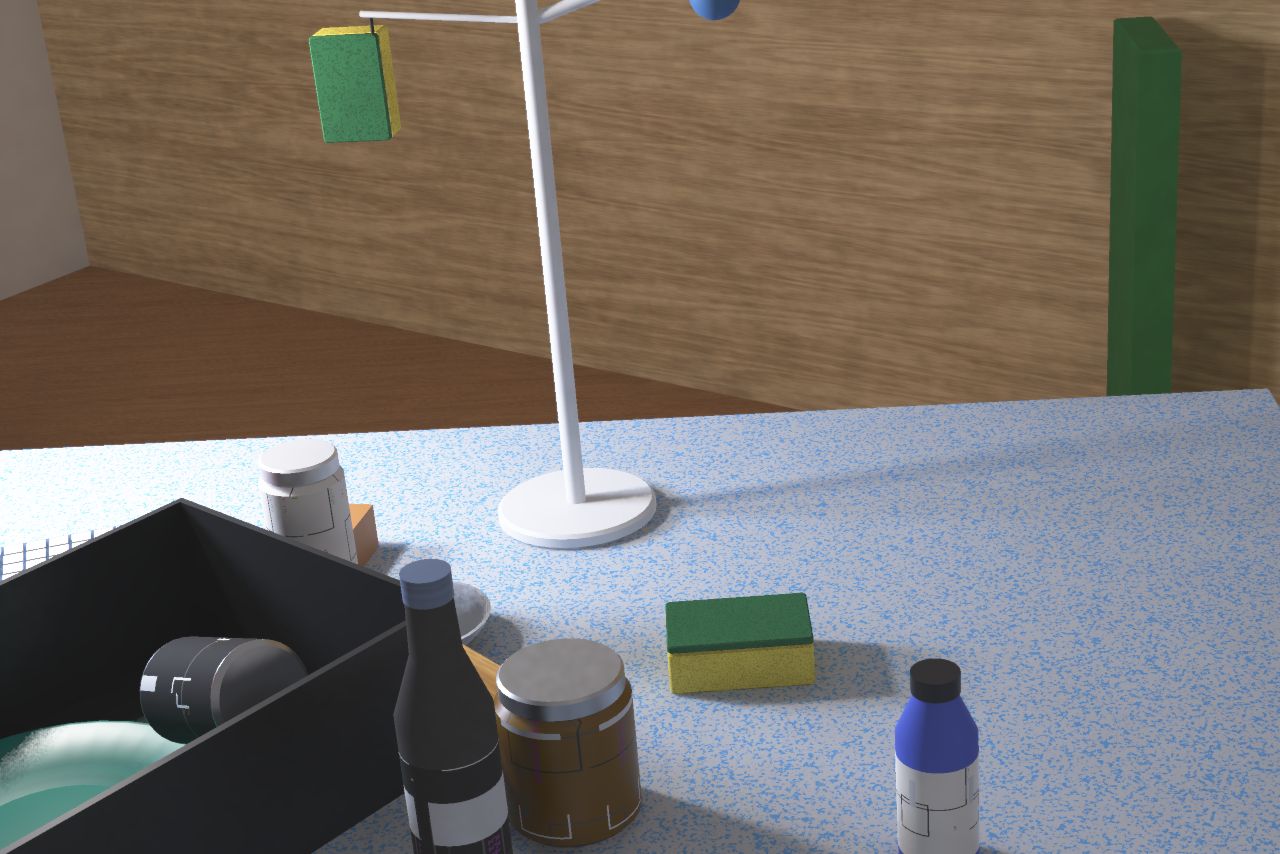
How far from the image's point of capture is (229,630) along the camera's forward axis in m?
1.535

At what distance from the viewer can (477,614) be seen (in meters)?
1.532

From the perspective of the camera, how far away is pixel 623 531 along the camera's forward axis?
5.448ft

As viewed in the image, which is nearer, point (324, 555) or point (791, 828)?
point (791, 828)

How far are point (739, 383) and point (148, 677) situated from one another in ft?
9.052

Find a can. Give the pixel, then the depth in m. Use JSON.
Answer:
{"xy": [212, 682], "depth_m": 1.271}

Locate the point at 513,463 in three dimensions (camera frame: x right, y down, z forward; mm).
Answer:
(-117, 34, 1824)

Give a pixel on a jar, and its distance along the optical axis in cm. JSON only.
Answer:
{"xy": [567, 742], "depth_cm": 123.1}

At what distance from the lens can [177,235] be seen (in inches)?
194.44

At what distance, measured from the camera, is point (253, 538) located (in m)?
1.464

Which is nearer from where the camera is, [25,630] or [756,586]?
[25,630]

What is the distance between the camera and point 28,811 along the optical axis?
1344 millimetres

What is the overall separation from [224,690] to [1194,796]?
0.627 meters

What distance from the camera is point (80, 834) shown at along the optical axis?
1.140 metres

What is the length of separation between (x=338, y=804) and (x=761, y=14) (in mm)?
2620

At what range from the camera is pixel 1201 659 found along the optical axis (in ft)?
4.655

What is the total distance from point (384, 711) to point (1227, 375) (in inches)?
94.54

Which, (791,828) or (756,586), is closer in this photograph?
(791,828)

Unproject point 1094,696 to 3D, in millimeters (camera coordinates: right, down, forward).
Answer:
(319, 189, 1385)
